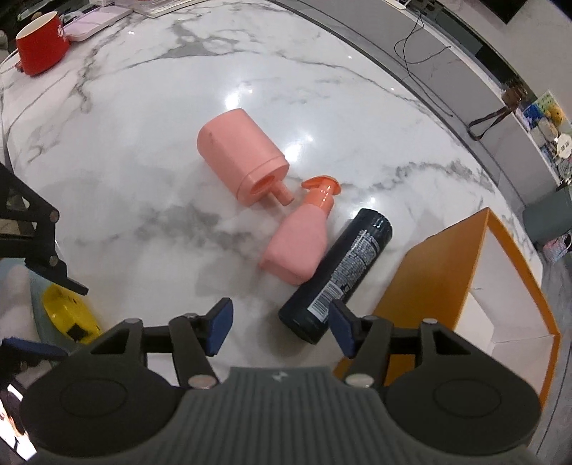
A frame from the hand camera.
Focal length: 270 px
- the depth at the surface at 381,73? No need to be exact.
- 16in
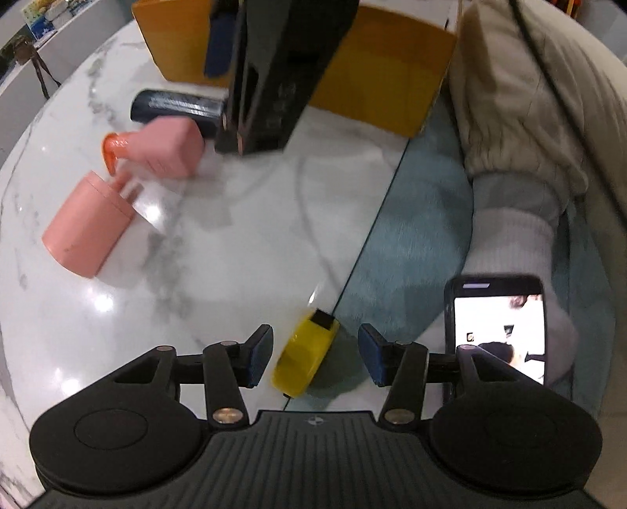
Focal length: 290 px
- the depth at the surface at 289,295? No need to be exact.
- 8in
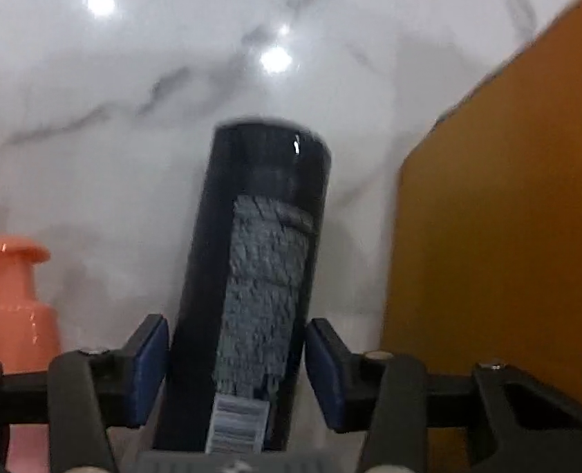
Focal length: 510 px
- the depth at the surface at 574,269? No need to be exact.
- 4in
